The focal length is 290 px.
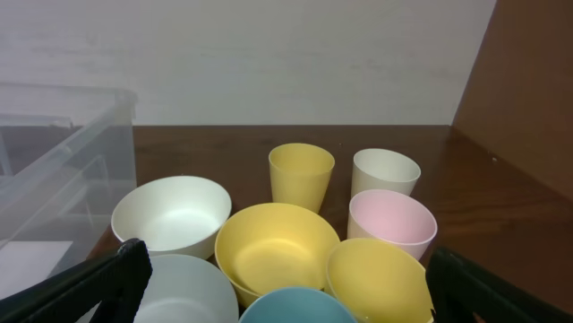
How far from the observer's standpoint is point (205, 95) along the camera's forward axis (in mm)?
582

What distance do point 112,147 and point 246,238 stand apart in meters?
0.179

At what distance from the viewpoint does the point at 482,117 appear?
622 mm

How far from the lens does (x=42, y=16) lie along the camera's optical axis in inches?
18.69

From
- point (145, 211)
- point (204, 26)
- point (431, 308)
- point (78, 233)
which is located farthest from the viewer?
point (204, 26)

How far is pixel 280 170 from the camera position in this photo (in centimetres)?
31.9

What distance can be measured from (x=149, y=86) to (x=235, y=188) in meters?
0.293

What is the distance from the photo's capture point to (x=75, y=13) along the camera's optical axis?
0.480m

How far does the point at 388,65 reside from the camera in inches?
24.14

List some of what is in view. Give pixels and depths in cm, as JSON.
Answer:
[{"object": "light blue cup", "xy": [300, 308], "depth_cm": 19.5}]

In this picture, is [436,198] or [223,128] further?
[223,128]

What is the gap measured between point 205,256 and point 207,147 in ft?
0.901

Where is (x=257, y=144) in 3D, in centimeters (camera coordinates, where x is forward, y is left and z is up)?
(55.0, 5.0, 2.9)

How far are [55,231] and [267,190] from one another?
0.817 ft

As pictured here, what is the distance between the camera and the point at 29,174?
20.5 cm

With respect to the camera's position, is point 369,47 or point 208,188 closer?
point 208,188

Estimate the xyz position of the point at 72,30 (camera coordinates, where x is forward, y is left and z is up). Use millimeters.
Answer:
(491, 360, 222)

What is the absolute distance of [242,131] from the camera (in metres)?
0.597
